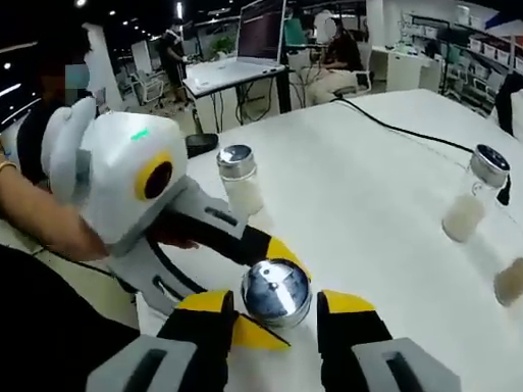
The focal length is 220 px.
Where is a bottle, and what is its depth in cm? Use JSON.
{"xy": [238, 167], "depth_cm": 24.4}
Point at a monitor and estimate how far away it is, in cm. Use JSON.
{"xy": [262, 16], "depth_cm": 50.9}
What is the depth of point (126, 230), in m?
0.086
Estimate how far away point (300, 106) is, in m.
1.954
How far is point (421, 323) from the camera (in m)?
0.152
